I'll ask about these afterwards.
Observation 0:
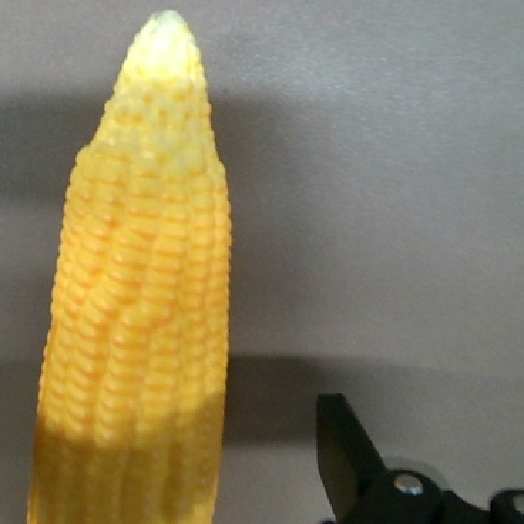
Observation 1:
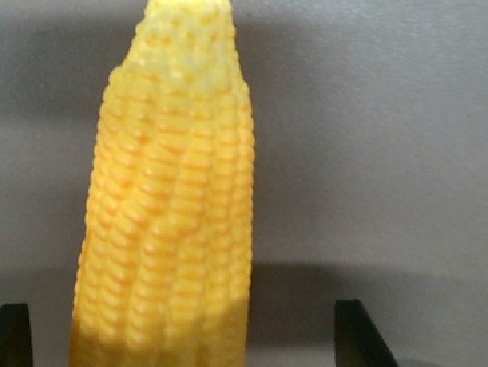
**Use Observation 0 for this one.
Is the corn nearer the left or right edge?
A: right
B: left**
B

